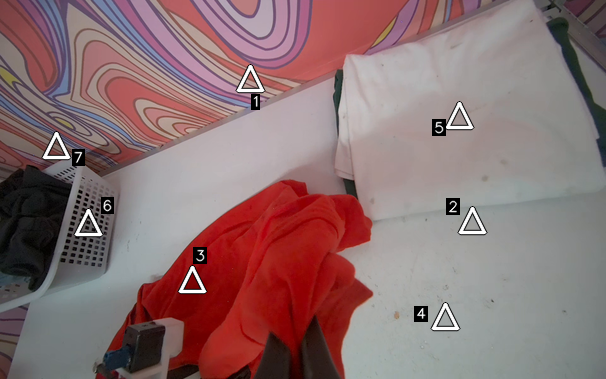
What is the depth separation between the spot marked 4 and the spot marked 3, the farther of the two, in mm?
105 millimetres

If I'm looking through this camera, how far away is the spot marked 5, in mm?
268 millimetres

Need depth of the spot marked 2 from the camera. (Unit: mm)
257 millimetres

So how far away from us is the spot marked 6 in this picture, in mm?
429 millimetres

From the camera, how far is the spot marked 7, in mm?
521 millimetres

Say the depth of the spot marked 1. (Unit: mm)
436 millimetres

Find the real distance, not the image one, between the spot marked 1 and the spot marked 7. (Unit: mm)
512 millimetres

